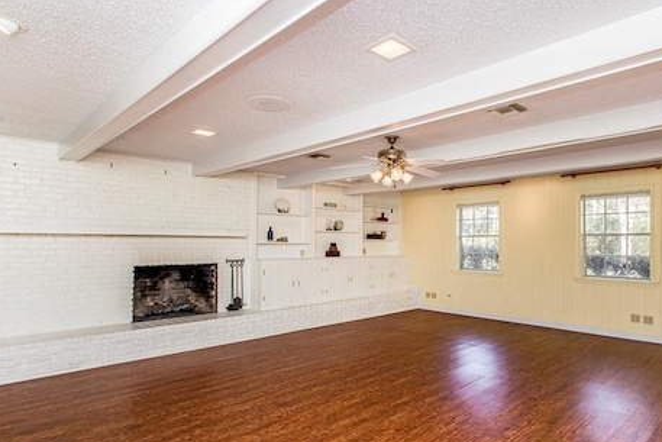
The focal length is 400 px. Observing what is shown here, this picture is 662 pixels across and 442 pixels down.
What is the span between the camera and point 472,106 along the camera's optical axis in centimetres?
289

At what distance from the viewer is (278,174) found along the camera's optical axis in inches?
293

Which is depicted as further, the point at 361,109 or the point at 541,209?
the point at 541,209

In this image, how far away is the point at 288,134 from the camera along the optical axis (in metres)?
4.60

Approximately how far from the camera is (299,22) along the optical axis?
6.25ft

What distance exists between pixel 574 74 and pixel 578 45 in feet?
0.51

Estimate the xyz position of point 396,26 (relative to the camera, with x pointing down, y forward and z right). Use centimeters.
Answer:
(-108, 227, 38)

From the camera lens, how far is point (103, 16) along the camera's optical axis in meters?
2.36

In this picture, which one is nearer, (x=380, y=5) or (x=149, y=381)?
(x=380, y=5)

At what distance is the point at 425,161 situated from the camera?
4.20 metres

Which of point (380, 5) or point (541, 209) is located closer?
point (380, 5)

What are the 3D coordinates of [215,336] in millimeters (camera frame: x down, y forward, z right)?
(1651, 5902, -1597)

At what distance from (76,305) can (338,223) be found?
175 inches

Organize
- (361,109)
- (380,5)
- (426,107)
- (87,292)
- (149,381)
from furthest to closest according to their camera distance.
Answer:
(87,292) → (149,381) → (361,109) → (426,107) → (380,5)

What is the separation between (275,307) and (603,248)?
534 centimetres

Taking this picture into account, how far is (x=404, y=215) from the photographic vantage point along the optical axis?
9131 millimetres

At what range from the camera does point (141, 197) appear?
20.1 ft

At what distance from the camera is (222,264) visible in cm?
683

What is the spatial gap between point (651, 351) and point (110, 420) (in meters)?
6.08

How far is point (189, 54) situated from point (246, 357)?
3.91 metres

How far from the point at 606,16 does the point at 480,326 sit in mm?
5507

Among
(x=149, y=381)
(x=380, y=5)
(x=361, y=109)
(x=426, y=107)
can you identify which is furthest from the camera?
(x=149, y=381)

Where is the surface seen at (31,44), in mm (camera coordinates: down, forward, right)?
(-1064, 2753, -1791)
